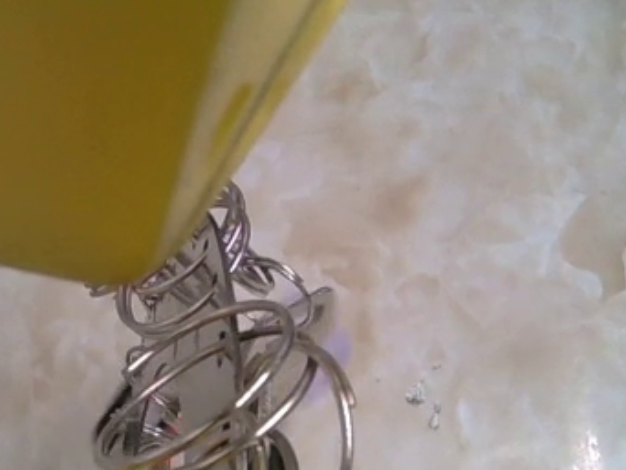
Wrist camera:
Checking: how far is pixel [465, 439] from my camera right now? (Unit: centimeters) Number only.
25.5
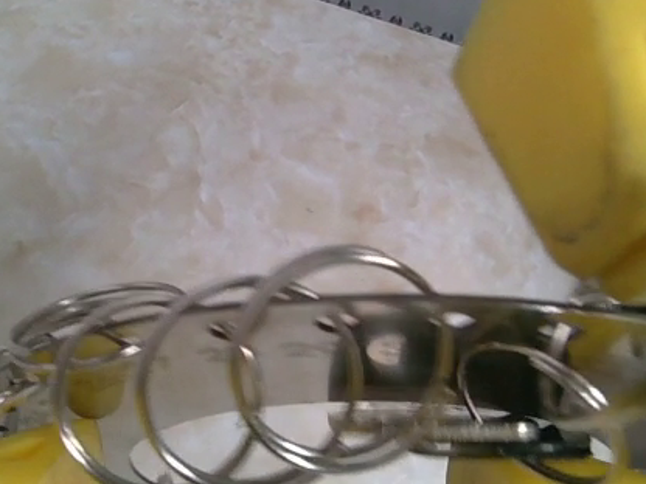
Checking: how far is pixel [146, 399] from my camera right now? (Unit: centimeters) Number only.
8.1
